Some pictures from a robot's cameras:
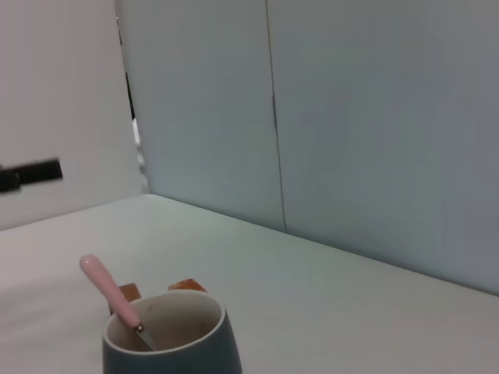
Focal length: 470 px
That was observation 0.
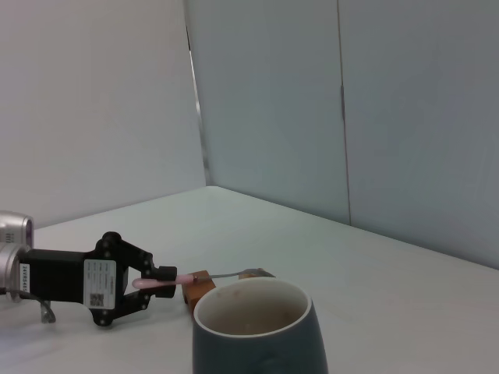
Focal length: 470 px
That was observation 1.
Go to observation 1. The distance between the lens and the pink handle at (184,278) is 0.490 meters.
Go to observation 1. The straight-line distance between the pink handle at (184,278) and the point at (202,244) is 0.197 meters.
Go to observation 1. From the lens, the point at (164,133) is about 0.953 meters away.
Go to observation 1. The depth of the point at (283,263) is 0.593 meters.
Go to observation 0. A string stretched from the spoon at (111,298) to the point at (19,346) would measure 0.209 meters.
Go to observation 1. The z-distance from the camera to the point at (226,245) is 0.674 meters.
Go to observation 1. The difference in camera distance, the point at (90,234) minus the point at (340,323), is 0.328 meters.
